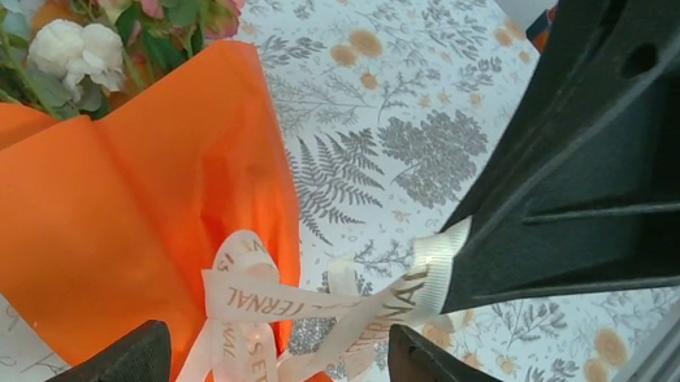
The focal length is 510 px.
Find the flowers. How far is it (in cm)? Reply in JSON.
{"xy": [77, 53], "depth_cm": 37.5}
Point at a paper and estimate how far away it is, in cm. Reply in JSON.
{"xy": [109, 229], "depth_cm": 28.2}
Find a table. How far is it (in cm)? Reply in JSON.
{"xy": [421, 138], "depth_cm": 52.8}
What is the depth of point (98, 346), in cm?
27.2
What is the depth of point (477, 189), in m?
0.146
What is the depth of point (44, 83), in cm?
37.5
